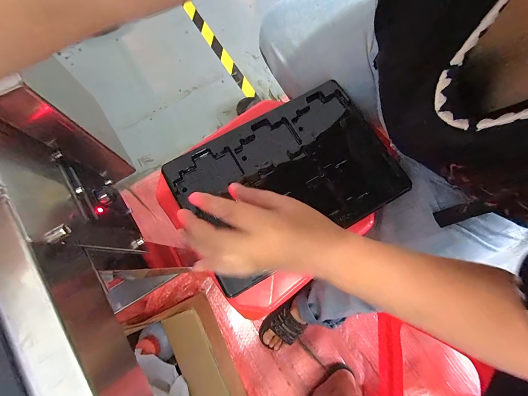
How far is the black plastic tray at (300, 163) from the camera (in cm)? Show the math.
Endpoints: (180, 208), (362, 115)
Actual size ≈ 32.6 cm
Apparent size = √((362 - 180)² + (208 - 115)²) = 204 px
Focal length ≈ 260 px
Depth = focal length · actual size / apparent size = 260 · 32.6 / 204 = 41.5 cm
